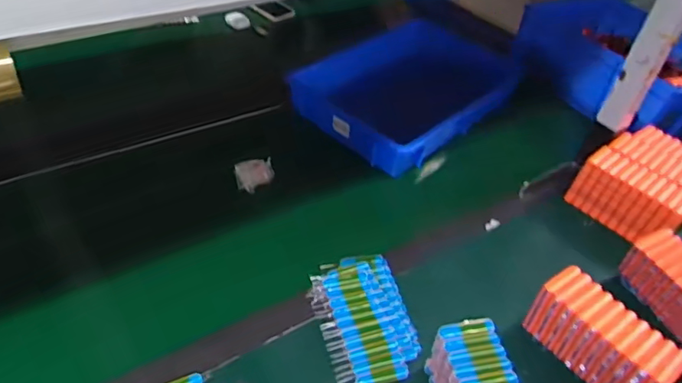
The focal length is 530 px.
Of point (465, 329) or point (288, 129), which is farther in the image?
point (288, 129)

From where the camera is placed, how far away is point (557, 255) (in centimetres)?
84.4

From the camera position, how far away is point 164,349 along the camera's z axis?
0.802m

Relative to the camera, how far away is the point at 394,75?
1330 millimetres

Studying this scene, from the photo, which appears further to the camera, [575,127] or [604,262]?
[575,127]

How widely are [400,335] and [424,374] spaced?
53 millimetres

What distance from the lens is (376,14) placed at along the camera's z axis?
1.695m

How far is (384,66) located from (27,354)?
986 mm

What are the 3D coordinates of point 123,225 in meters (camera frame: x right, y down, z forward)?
(-0.329, 0.052, 0.782)

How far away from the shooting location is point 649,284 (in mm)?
752

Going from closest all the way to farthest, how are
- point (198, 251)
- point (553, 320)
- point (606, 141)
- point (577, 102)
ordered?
point (553, 320) < point (198, 251) < point (606, 141) < point (577, 102)

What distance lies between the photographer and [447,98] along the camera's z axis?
133.2cm

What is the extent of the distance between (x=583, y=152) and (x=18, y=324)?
3.129ft

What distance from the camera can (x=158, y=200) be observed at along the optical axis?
0.803 metres

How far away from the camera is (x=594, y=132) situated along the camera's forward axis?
0.953m

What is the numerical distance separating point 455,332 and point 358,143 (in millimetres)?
431

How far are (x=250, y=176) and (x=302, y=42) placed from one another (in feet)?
2.677

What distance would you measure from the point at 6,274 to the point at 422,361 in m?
0.730

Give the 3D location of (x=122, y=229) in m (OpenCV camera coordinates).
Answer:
(-0.331, 0.057, 0.780)

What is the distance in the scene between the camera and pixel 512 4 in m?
1.427

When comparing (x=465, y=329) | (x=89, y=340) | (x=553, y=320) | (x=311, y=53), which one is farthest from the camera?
(x=311, y=53)

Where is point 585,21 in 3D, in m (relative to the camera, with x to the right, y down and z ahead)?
(0.615, -0.431, 1.344)

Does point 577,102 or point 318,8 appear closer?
point 577,102
